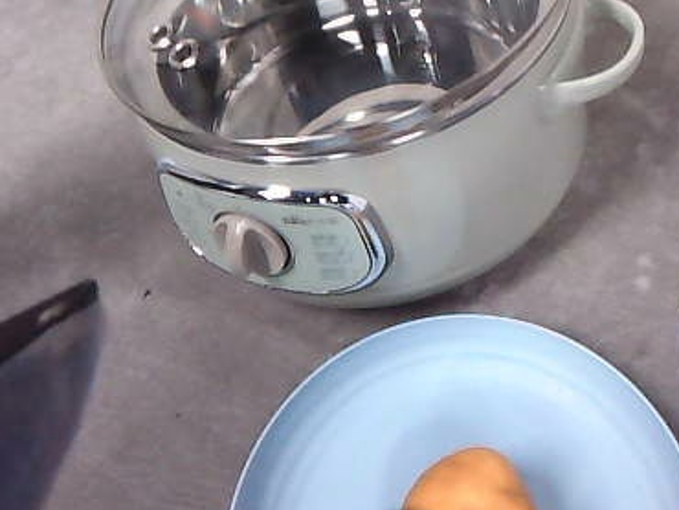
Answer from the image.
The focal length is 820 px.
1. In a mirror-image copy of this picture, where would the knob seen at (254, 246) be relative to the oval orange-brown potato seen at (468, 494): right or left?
Right
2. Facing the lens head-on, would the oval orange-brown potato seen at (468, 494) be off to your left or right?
Left
